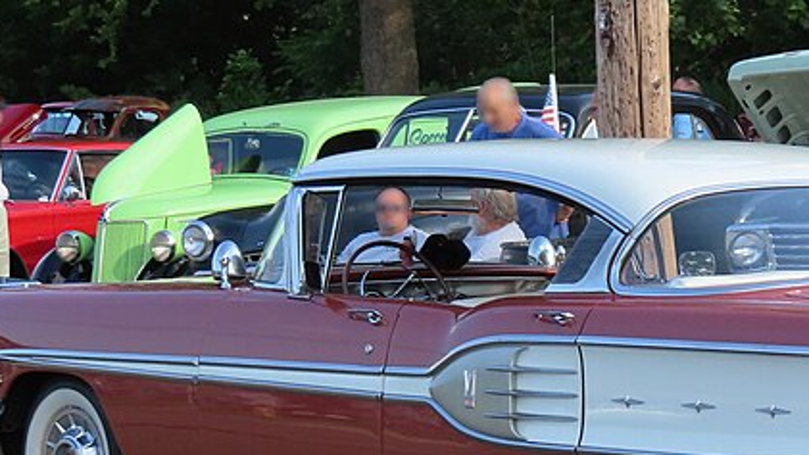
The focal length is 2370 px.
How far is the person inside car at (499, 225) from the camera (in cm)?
837.5
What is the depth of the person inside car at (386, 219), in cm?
835.9
